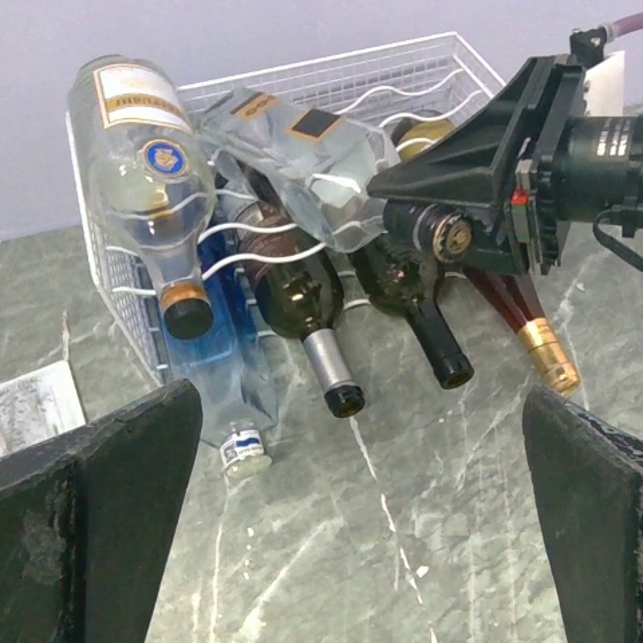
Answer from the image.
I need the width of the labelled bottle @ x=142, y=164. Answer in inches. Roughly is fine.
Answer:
~3 inches
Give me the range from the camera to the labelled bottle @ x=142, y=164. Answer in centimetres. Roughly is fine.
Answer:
~38 centimetres
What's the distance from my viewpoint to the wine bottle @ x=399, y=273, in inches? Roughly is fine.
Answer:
~19 inches
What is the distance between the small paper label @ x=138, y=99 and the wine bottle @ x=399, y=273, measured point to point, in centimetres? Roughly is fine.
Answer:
~24 centimetres
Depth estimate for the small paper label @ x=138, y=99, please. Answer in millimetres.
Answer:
~415 millimetres
